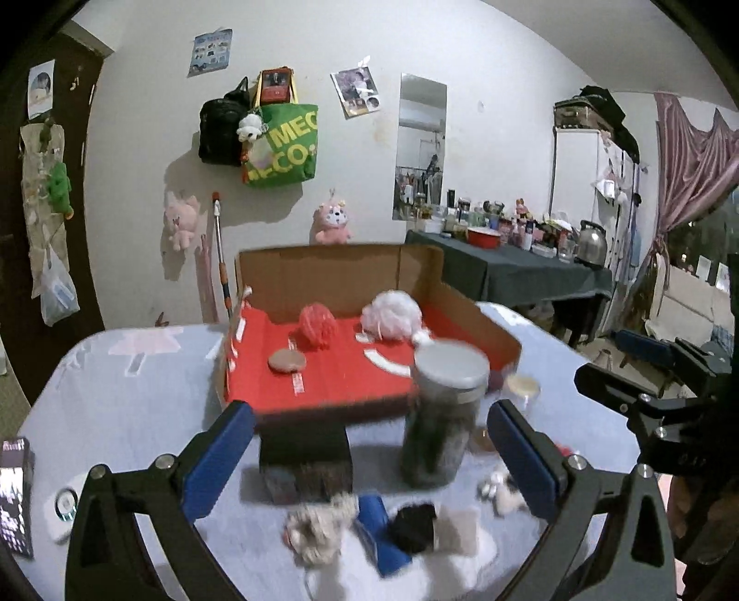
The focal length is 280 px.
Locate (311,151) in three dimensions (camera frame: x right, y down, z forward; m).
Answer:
(-0.243, -0.704, 1.013)

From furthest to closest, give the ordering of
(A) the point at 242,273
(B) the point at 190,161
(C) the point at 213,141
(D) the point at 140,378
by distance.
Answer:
1. (B) the point at 190,161
2. (C) the point at 213,141
3. (A) the point at 242,273
4. (D) the point at 140,378

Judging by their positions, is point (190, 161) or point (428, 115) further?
point (428, 115)

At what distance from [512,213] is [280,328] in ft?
5.925

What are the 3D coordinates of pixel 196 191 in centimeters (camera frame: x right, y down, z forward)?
(-82.9, -61.9, 106.3)

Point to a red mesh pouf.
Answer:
(317, 328)

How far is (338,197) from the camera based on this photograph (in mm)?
1313

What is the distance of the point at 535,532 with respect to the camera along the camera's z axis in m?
0.163

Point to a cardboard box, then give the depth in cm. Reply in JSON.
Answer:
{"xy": [415, 268], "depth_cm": 51.9}

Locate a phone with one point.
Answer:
[16,494]

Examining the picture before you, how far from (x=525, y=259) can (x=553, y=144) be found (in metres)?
1.350

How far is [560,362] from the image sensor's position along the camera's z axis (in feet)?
1.356

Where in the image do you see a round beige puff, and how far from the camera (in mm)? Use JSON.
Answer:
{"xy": [287, 360], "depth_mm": 367}

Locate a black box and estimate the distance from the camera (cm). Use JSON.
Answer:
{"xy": [305, 453], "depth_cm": 18.3}

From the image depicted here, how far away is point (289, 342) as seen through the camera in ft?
1.423

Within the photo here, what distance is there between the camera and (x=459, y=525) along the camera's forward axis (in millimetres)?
169

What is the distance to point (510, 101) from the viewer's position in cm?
128.9

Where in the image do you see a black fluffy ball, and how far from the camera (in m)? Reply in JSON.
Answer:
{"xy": [411, 527], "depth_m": 0.160}

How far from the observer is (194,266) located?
3.983 feet

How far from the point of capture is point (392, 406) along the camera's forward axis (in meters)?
0.291

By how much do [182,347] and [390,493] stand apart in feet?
1.262

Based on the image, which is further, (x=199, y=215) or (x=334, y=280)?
(x=199, y=215)

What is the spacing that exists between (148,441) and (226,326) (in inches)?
10.96
